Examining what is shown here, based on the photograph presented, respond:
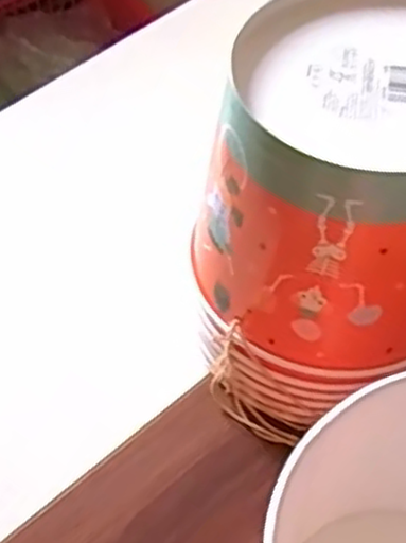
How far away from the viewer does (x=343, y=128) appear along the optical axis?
1.184 feet

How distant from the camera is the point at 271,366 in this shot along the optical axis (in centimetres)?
43.0

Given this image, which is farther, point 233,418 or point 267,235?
point 233,418

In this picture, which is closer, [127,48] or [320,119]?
[320,119]

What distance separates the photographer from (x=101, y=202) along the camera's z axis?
70.7 centimetres

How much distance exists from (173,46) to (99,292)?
23.1 centimetres

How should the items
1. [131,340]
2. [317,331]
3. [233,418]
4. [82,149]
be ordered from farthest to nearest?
1. [131,340]
2. [82,149]
3. [233,418]
4. [317,331]

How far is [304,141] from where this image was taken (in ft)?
1.160

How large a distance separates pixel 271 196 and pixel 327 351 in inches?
3.83

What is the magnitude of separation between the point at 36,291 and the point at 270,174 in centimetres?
39.0

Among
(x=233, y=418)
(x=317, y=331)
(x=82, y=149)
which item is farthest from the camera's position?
(x=82, y=149)

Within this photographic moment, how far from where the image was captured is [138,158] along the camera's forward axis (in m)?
0.716

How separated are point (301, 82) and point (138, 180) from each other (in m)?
0.357

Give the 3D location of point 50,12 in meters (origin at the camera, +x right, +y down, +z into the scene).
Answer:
(-0.219, -0.368, 1.135)

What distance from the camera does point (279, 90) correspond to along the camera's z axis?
374 mm

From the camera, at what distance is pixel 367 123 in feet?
1.194

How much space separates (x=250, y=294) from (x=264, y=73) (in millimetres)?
109

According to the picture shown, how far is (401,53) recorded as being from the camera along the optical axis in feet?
1.287

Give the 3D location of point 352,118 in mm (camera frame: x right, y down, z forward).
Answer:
(66, -68, 366)

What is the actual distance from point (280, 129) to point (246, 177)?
0.088 ft

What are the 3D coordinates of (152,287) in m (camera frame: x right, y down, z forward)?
(-0.050, 0.017, 0.763)

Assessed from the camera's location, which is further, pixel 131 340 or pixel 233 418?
pixel 131 340

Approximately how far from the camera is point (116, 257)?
735 mm
